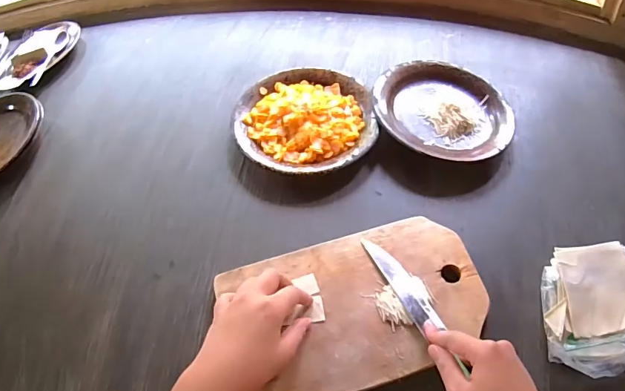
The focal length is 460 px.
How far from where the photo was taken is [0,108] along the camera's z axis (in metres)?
0.639

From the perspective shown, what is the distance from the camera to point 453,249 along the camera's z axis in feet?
1.567

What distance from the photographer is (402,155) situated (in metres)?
0.561

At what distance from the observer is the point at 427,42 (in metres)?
0.706

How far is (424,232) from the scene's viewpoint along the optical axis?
48.9 cm

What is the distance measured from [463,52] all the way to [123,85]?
54.5 cm

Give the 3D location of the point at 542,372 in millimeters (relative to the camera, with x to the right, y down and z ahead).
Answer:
(241, 175, 407)

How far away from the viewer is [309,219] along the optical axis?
525mm

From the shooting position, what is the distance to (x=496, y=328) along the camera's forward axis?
1.422 ft

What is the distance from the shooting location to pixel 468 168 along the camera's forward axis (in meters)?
0.544

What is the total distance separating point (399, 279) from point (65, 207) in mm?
433

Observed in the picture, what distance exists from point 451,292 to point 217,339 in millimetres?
239

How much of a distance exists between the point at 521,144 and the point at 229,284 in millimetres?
420

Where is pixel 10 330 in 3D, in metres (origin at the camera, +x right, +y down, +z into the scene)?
(-0.369, 0.155, 0.453)

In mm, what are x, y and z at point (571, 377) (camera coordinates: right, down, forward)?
(277, 182, 401)

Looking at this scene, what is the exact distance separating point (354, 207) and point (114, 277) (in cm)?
29.0

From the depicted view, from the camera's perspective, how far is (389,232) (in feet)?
1.609

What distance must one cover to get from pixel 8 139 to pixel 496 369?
2.439 feet
